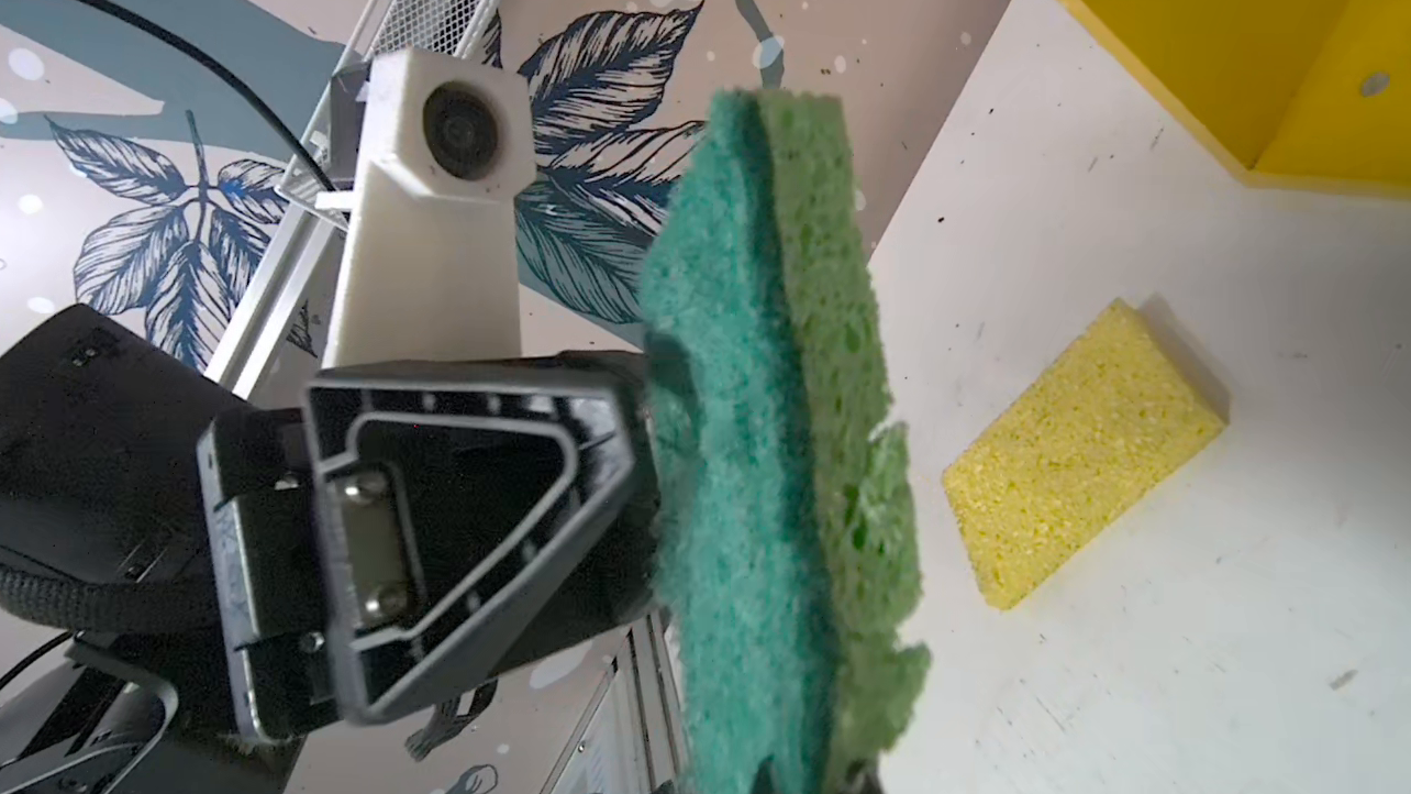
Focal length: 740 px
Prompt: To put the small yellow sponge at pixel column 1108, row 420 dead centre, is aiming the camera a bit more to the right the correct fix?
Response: Yes

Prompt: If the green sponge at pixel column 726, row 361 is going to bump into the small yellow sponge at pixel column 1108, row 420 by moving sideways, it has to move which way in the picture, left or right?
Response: Right

